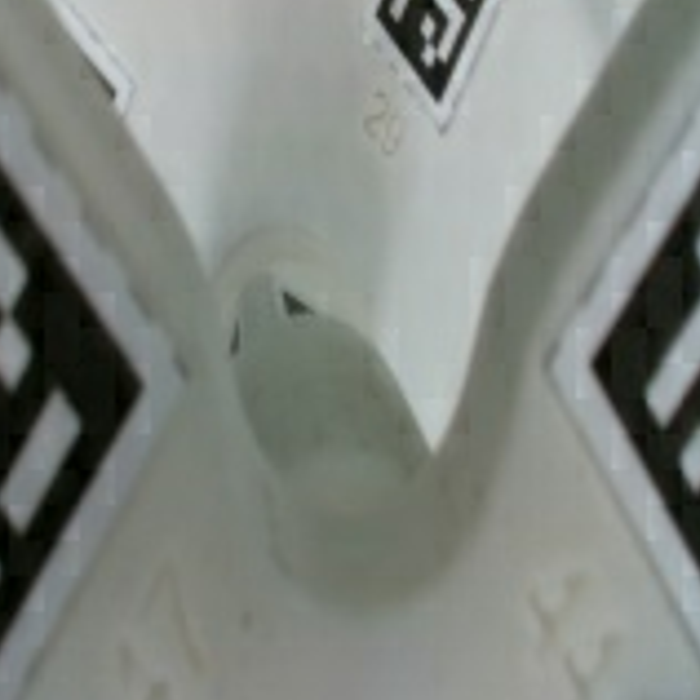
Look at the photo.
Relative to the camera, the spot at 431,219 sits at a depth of 19.0 centimetres.
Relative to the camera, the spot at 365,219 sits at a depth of 18.7 centimetres.
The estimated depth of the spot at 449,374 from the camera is 19.6 centimetres.
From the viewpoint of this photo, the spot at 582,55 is 18.9 centimetres away.
